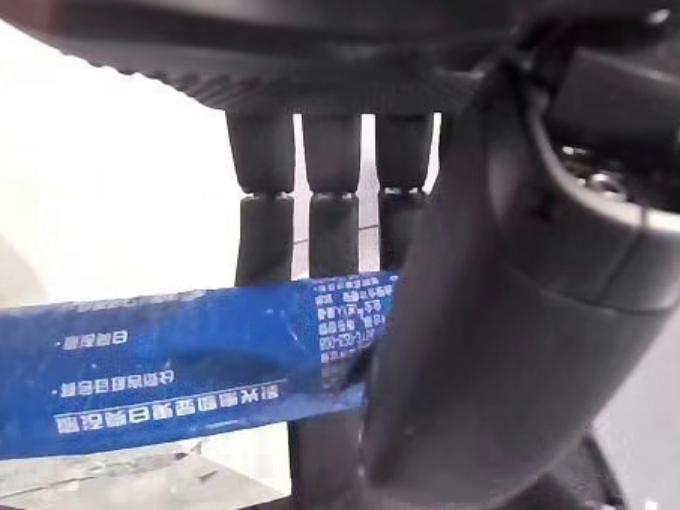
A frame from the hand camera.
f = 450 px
### the depth at the spot at (332, 243)?
That's 14.0 centimeters.

### distance from camera to the spot at (547, 228)?
It's roughly 4.7 centimeters from the lens.

### Which is more close to camera, the spot at (149, 365) or the spot at (288, 141)?
Looks like the spot at (149, 365).

### how far apart the spot at (361, 357) and the spot at (556, 3)
Approximately 8.5 centimeters.

